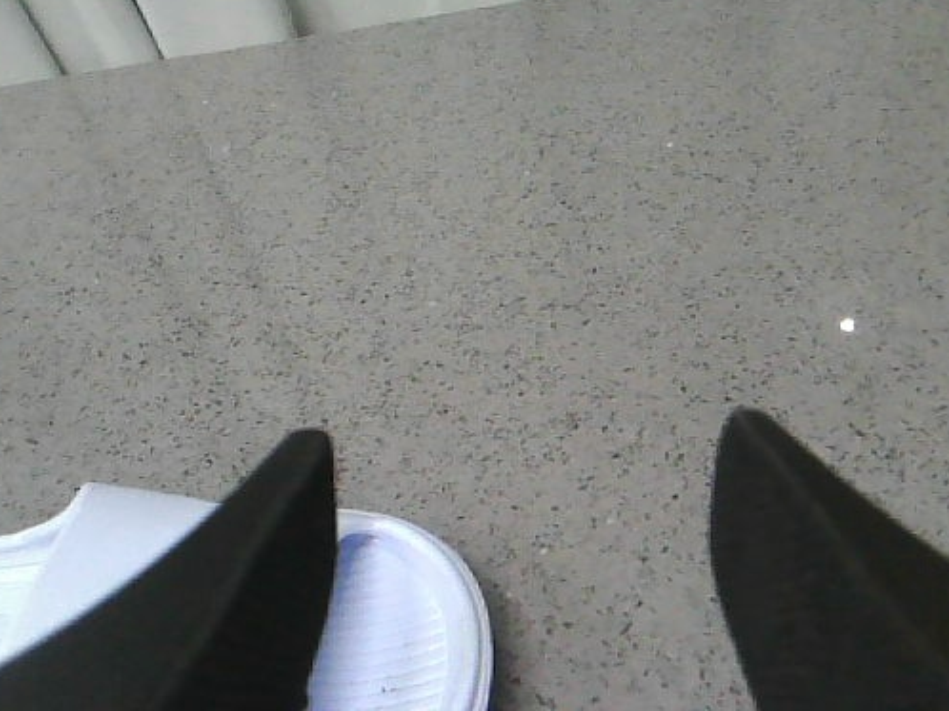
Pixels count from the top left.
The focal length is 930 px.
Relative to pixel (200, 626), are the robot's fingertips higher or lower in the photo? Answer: higher
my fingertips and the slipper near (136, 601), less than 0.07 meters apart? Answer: yep
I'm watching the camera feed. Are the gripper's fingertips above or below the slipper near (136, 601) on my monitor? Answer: above
